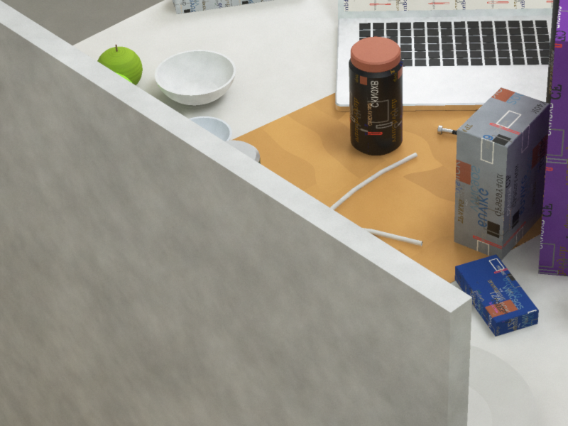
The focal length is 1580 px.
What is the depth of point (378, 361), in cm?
108.2
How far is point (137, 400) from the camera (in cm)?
142.8
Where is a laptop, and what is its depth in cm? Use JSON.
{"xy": [452, 48], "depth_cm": 218.1}
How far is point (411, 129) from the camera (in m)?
2.060
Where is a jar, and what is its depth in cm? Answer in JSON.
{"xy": [375, 96], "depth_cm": 195.5}
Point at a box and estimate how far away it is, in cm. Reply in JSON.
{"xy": [496, 295], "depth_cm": 177.0}
